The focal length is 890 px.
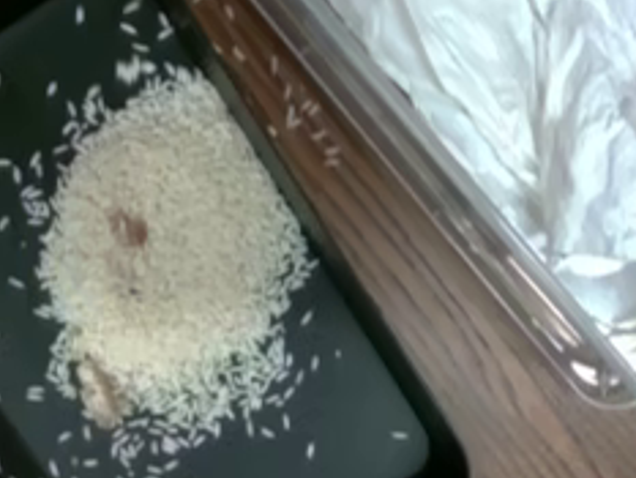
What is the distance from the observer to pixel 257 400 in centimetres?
37.7

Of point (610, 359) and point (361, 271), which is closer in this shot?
point (610, 359)

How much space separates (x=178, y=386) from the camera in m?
0.375

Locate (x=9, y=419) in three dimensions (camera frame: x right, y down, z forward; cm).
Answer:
(-13.2, 7.7, 37.5)

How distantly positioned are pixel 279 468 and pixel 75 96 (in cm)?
17.7

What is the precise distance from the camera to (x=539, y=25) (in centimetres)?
33.0

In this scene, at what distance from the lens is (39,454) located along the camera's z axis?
0.376 meters

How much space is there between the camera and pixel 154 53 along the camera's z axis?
14.52 inches

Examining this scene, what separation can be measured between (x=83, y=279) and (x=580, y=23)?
219 millimetres

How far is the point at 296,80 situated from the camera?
374 mm

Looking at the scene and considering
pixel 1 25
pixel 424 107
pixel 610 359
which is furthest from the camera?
pixel 1 25

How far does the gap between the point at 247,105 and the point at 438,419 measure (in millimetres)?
156

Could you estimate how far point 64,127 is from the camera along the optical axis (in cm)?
36.9

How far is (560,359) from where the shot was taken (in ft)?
1.242

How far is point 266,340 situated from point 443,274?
8.0 cm

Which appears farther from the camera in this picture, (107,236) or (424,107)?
(107,236)

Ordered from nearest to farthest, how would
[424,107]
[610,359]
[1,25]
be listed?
[610,359] → [424,107] → [1,25]

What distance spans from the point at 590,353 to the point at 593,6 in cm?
14.2

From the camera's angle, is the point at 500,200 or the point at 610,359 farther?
the point at 500,200

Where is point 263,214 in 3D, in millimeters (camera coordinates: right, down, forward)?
(-23, -9, 373)

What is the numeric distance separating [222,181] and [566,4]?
0.149 metres

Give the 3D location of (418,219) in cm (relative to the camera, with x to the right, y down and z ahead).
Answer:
(4.3, -0.7, 37.8)

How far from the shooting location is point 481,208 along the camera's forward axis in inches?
12.05
